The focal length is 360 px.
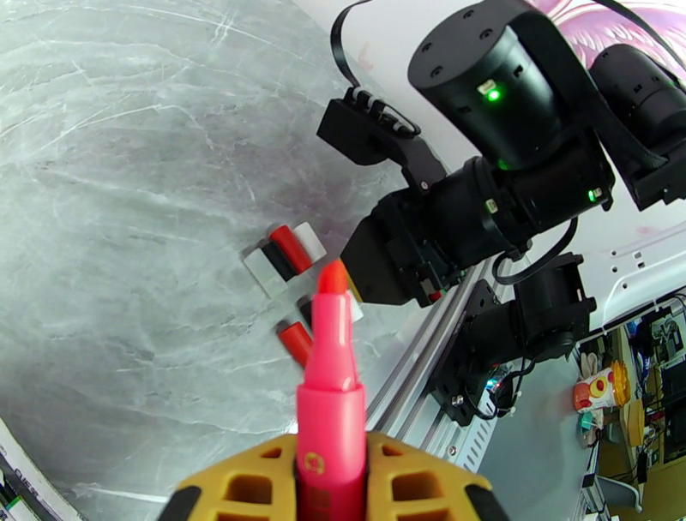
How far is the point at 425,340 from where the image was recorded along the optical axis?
1.120 ft

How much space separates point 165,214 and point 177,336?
3.44 inches

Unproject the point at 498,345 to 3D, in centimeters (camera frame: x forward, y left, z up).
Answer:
(33.4, -16.7, -7.7)

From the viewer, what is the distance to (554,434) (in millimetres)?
441

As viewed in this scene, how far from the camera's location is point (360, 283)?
245 mm

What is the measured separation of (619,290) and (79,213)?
1.392 feet

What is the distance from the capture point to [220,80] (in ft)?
1.05

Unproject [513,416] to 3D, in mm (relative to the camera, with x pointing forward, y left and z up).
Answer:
(385, -225, -184)

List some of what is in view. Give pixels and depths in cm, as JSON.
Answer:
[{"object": "pink pen", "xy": [329, 376], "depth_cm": 6.4}]

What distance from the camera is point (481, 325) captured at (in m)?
0.36

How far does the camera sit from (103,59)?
0.24 metres

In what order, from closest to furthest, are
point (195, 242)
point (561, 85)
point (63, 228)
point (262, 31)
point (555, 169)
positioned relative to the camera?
1. point (561, 85)
2. point (555, 169)
3. point (63, 228)
4. point (195, 242)
5. point (262, 31)

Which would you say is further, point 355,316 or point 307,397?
point 355,316

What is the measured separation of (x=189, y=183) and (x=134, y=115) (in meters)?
0.09

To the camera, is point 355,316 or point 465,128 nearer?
point 465,128

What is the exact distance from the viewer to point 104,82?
0.23 metres

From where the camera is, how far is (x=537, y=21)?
0.298 ft

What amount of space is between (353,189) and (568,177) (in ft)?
0.81
